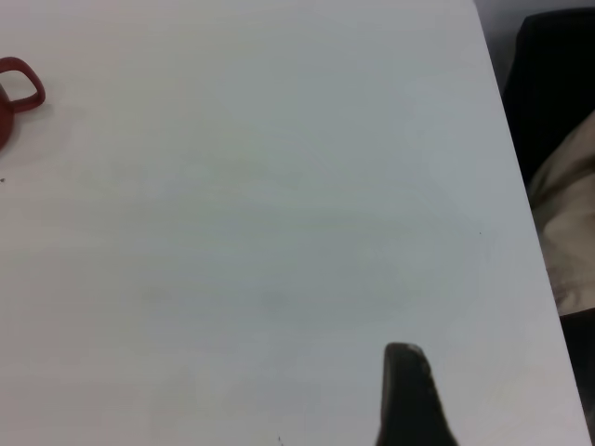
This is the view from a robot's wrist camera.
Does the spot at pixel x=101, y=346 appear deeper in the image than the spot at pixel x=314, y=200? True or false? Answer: False
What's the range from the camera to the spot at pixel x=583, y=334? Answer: 0.646 m
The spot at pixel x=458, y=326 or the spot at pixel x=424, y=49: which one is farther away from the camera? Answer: The spot at pixel x=424, y=49
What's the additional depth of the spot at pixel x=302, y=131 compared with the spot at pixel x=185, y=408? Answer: 0.147 m
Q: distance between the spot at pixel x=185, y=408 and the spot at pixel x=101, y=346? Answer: 0.083 m
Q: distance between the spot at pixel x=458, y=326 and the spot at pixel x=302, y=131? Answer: 0.242 m
